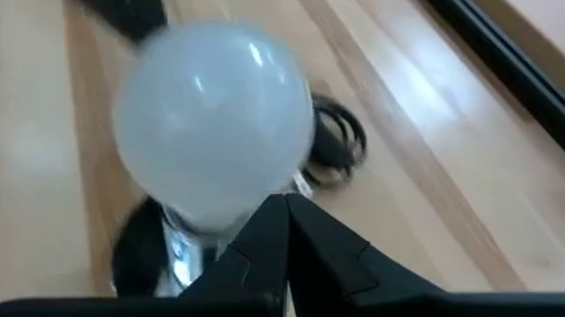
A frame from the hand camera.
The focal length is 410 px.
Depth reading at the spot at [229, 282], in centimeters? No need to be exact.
6 cm
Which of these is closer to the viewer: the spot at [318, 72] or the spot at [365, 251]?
the spot at [365, 251]
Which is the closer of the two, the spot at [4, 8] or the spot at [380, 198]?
the spot at [380, 198]
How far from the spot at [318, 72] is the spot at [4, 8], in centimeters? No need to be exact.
25 cm
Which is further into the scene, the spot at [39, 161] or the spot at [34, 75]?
the spot at [34, 75]
